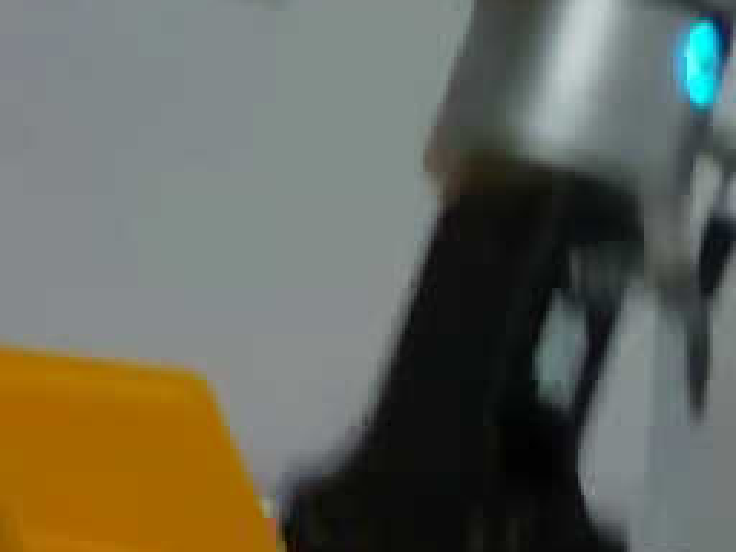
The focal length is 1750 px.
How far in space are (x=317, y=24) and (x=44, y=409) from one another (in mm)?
354

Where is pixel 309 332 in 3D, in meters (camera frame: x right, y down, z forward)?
(-0.030, 0.029, 0.896)

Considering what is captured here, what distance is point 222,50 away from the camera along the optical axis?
88.6 centimetres

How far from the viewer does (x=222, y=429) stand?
1.840 feet

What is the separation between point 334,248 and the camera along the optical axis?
88.9 centimetres

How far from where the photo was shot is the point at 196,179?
2.941 ft

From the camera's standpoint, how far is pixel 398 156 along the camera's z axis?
2.882ft

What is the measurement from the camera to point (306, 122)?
0.88m

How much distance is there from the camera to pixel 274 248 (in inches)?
35.19

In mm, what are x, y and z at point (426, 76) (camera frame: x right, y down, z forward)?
(29, -99, 871)

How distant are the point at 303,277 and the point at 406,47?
5.03 inches

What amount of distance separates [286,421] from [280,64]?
18.3 cm

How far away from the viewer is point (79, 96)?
0.90m

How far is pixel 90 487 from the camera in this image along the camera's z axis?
0.57m

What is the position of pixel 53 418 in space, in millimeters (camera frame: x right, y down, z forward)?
(-104, 48, 577)
